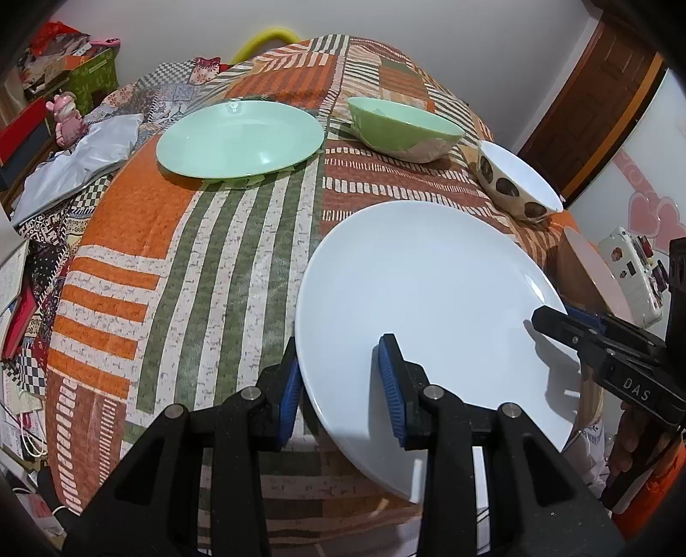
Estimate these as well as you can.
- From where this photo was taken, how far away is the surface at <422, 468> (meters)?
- roughly 0.089 m
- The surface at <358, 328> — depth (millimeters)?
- roughly 128 mm
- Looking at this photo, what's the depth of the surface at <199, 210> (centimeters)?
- roughly 17.8 cm
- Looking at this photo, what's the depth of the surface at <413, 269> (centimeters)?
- roughly 16.1 cm
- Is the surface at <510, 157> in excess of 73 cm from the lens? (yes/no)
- no
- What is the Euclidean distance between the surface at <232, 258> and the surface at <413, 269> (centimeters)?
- roughly 11.7 cm
